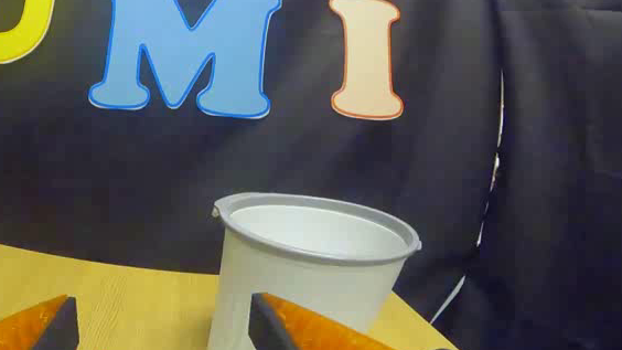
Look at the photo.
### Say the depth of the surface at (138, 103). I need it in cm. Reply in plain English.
The surface at (138, 103) lies at roughly 51.9 centimetres from the camera.

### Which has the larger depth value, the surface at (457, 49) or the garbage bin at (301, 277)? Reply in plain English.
Of the surface at (457, 49) and the garbage bin at (301, 277), the camera is farther from the surface at (457, 49).

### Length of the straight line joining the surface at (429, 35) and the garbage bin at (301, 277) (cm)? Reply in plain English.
The distance from the surface at (429, 35) to the garbage bin at (301, 277) is 64.7 centimetres.

